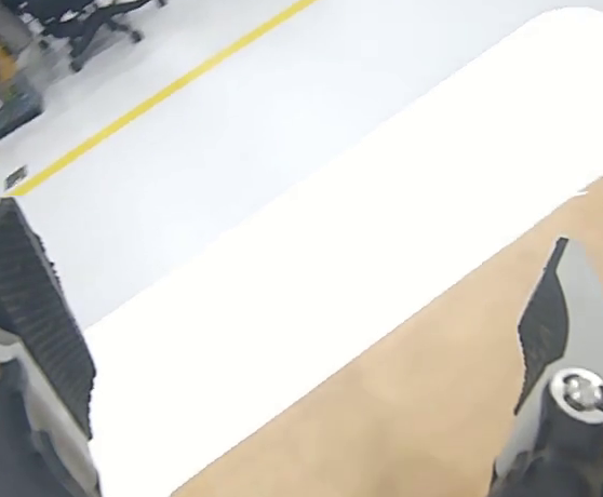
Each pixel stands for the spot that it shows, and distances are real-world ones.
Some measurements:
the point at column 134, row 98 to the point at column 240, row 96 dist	0.624 metres.
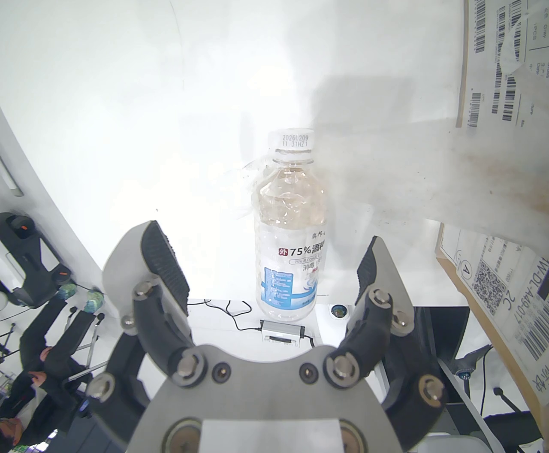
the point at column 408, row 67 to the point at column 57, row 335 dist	2.852 metres.
